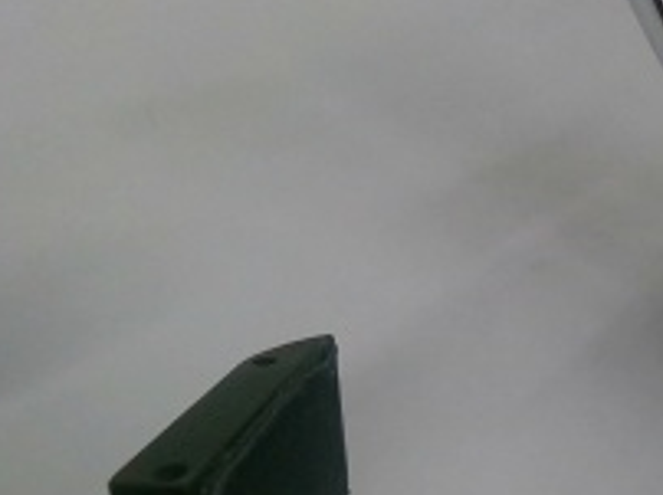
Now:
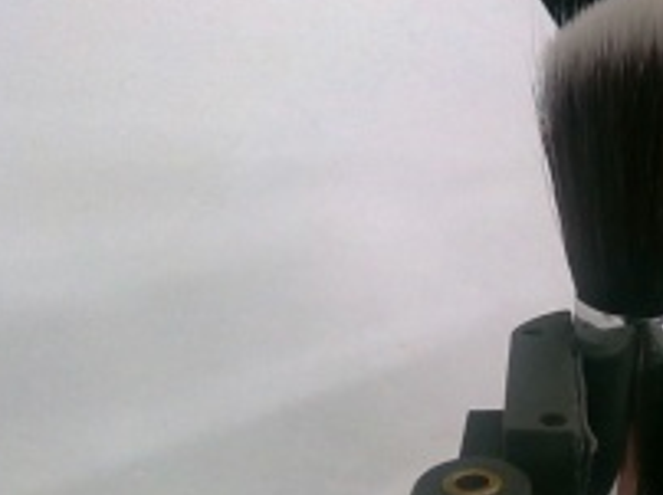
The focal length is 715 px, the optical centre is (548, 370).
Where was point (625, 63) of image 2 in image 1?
out of view
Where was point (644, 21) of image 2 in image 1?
out of view
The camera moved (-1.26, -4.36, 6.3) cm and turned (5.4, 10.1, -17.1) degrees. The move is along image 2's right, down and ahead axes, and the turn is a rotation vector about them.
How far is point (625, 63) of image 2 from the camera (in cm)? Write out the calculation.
In image 1: out of view, so can't triangulate
Estimated depth ≈ 8.3 cm
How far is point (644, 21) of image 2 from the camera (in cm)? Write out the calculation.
In image 1: out of view, so can't triangulate
Estimated depth ≈ 8.2 cm
